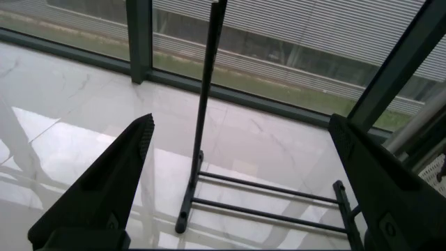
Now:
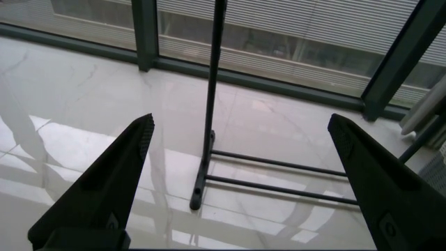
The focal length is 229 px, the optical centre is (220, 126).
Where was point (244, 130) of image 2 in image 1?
[232, 149]
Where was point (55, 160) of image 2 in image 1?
[46, 177]
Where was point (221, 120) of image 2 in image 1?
[210, 138]
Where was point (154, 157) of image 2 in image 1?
[144, 178]
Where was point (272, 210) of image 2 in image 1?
[253, 235]
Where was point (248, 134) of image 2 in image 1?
[236, 153]
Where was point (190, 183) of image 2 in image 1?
[177, 205]
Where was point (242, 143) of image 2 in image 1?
[229, 163]
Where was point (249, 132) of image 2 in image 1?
[237, 152]
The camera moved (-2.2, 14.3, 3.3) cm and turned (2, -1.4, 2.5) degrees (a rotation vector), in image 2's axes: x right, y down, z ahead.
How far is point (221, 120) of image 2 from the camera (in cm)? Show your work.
Match in image 1: (210, 138)
Lens distortion: small
Without the rotation = (210, 138) rotated by (-2, 1.4, -2.5) degrees = (216, 146)
Shift in y = 146 − 120 = 26 px
Pixels from centre = 146 − 126 = 20 px
Depth = (focal length × move down − pixels from centre × move ahead) ÷ shift = (229 × 14.3 − 20 × 3.3) ÷ 26 = (3274.7 − 66) ÷ 26 = 3208.7 ÷ 26 = 123.4 cm
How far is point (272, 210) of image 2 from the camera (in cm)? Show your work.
Match in image 1: (253, 235)
Lens distortion: small
Without the rotation = (253, 235) rotated by (-2, 1.4, -2.5) degrees = (264, 244)
Shift in y = 244 − 210 = 34 px
Pixels from centre = 244 − 126 = 118 px
Depth = (focal length × move down − pixels from centre × move ahead) ÷ shift = (229 × 14.3 − 118 × 3.3) ÷ 34 = (3274.7 − 389.4) ÷ 34 = 2885.3 ÷ 34 = 84.9 cm
